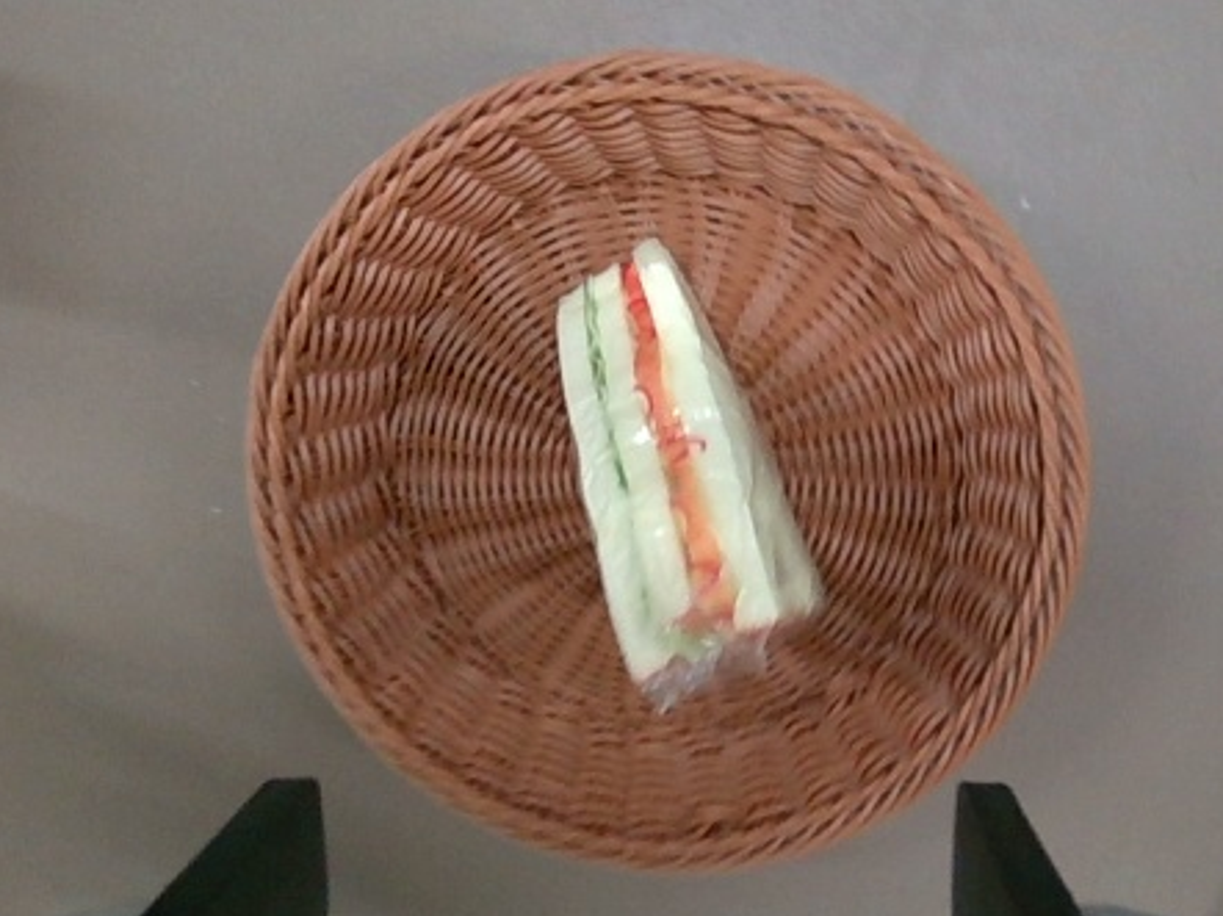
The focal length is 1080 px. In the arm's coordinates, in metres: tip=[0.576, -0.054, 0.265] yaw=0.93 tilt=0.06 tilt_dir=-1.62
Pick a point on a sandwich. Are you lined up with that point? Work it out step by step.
Sandwich: at (673, 485)
Going straight down, the gripper lands at: (707, 535)
Error right in the image: about -0.011 m
Error up in the image: about 0.011 m
Image right, in the arm's axes = (cos(yaw), sin(yaw)) = (cos(0.93), sin(0.93)) = (0.598, 0.802)
Image up, in the arm's axes = (-sin(yaw), cos(yaw)) = (-0.802, 0.598)
Move = error right * image right + error up * image up = -0.011 * (0.598, 0.802) + 0.011 * (-0.802, 0.598) = (-0.015, -0.002) m
Goal = tip + move = (0.576, -0.054) + (-0.015, -0.002) = (0.561, -0.056) m
Distance to move = sqrt((-0.015)^2 + (-0.002)^2) = 0.015 m
Lined up (within 0.02 m)? 0.015 < 0.02, so yes
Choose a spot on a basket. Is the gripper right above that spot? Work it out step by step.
Basket: at (391, 610)
Going straight down, the gripper lands at: (707, 535)
Error right in the image: about -0.129 m
Error up in the image: about -0.056 m
Image right, in the arm's axes = (cos(yaw), sin(yaw)) = (cos(0.93), sin(0.93)) = (0.598, 0.802)
Image up, in the arm's axes = (-sin(yaw), cos(yaw)) = (-0.802, 0.598)
Move = error right * image right + error up * image up = -0.129 * (0.598, 0.802) + (-0.056) * (-0.802, 0.598) = (-0.032, -0.137) m
Goal = tip + move = (0.576, -0.054) + (-0.032, -0.137) = (0.544, -0.191) m
Distance to move = sqrt((-0.032)^2 + (-0.137)^2) = 0.141 m
Lined up (within 0.02 m)? 0.141 >= 0.02, so no
